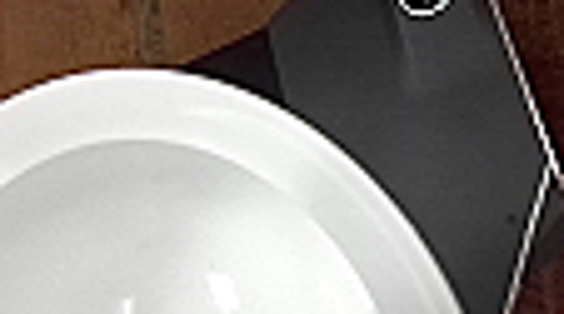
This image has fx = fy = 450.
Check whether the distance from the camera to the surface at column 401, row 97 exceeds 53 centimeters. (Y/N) N
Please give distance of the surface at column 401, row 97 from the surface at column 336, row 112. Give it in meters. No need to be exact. 0.07 meters
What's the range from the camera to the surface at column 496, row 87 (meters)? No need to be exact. 0.38 meters
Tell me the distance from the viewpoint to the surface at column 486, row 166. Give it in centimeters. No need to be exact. 37 centimeters
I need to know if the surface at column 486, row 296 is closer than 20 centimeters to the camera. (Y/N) N
